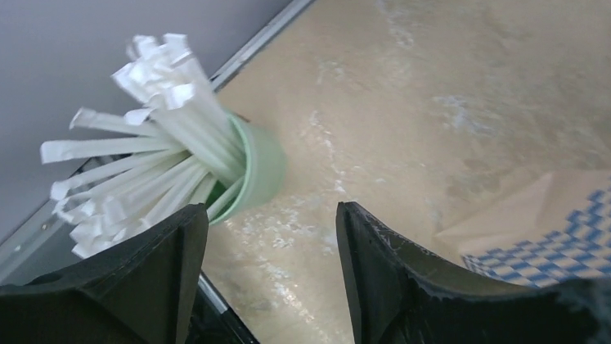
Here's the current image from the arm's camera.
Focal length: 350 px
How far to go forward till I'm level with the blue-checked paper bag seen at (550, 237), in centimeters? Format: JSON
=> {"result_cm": 5.5}
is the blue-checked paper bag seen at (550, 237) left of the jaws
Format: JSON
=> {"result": false}
